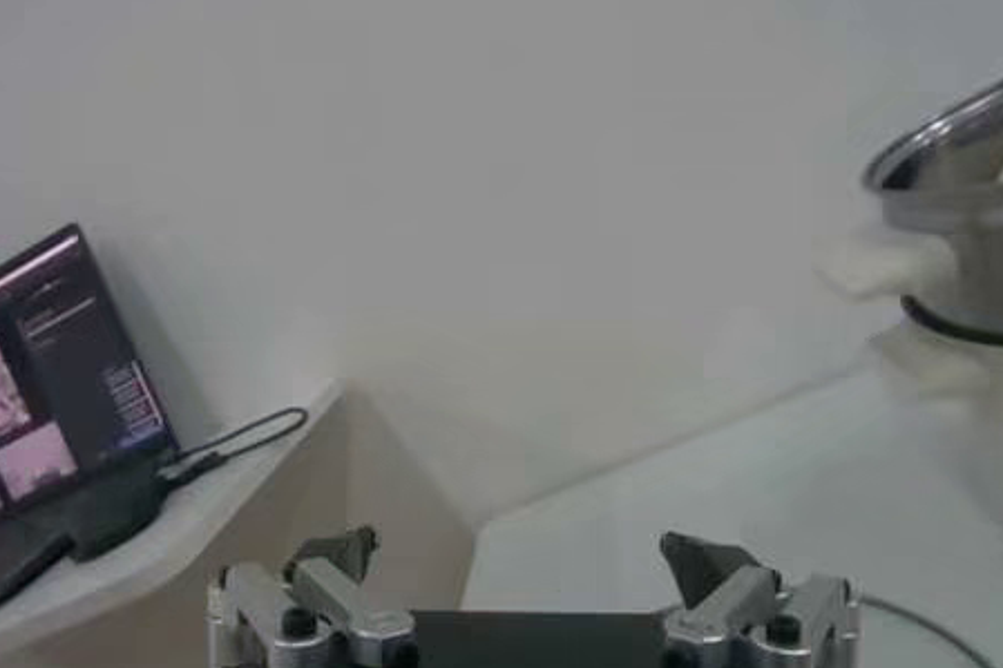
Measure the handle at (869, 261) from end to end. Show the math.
Real size: about 6.6 cm
Edge pixels: (816, 267), (953, 253)
Size in the image = sqrt((953 - 816)^2 + (267 - 253)^2) = 138 px
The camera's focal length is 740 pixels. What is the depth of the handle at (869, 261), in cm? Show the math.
Distance from the camera = focal length * real size / size in the image = 740 * 6.6 / 138 = 35.4 cm
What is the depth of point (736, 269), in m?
0.675
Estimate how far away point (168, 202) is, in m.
0.745
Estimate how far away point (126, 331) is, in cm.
75.0
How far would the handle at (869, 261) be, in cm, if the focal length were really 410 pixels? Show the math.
Distance from the camera = focal length * real size / size in the image = 410 * 6.6 / 138 = 19.6 cm
